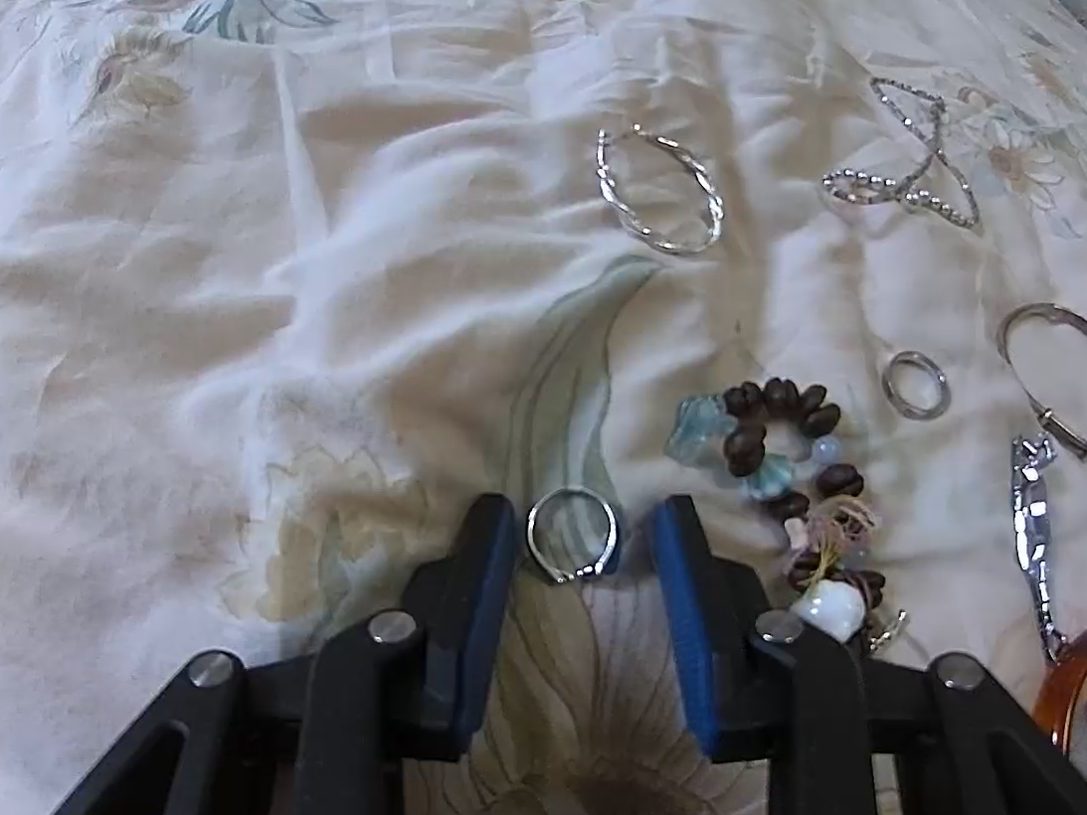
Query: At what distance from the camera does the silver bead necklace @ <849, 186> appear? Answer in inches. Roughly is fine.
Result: 8 inches
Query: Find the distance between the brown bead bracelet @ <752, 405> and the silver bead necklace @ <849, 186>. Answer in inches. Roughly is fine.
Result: 4 inches
